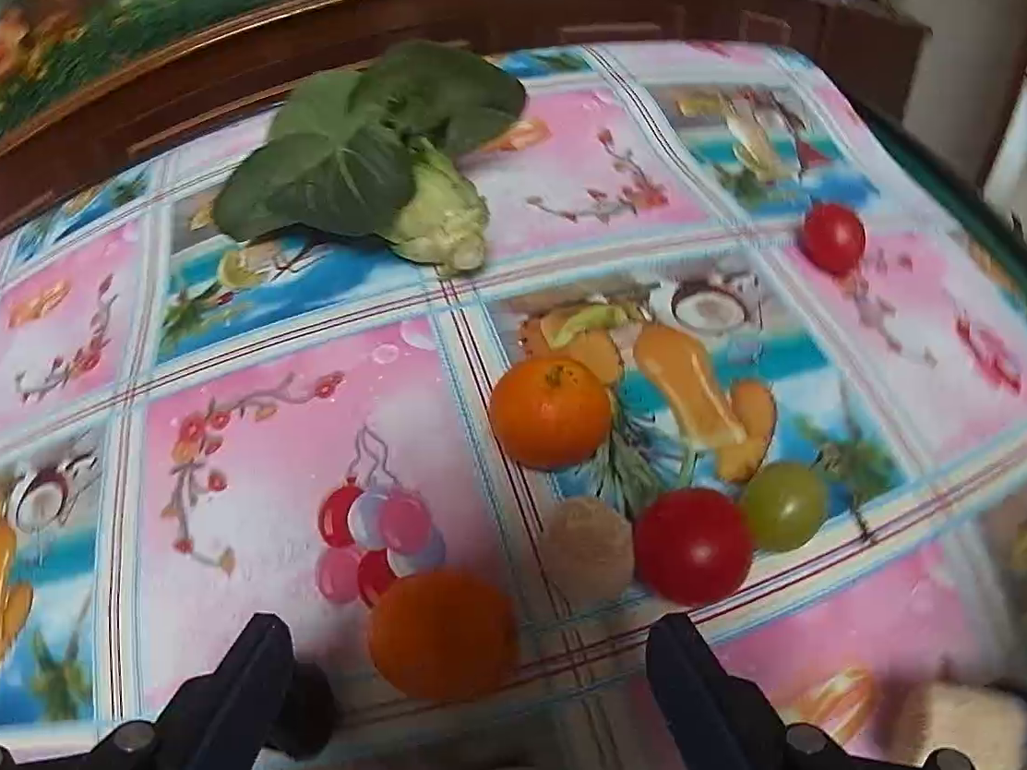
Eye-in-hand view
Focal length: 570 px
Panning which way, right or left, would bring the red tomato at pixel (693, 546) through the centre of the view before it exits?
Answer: right
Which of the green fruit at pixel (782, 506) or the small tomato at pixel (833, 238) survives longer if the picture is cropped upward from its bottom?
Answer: the small tomato
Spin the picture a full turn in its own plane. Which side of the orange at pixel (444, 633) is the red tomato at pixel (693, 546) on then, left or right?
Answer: right
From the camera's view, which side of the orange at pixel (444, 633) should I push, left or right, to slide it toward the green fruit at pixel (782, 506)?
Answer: left
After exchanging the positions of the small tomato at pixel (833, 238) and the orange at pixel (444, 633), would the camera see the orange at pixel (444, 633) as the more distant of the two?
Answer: yes
